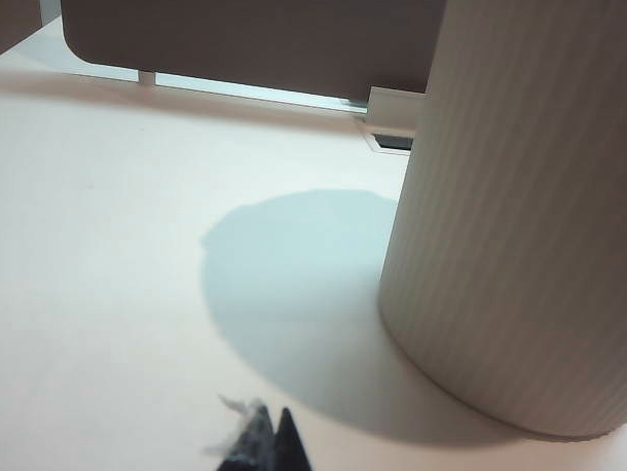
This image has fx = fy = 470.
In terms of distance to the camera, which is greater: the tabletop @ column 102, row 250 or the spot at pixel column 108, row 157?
The spot at pixel column 108, row 157.

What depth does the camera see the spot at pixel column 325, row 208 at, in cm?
47.1 cm.

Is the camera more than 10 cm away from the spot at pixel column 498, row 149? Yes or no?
Yes.

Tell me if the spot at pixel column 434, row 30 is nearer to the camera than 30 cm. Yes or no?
No.

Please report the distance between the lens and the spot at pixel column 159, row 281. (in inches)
13.2 in.

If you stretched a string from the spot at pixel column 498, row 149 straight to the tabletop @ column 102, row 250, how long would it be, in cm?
28.6 cm.

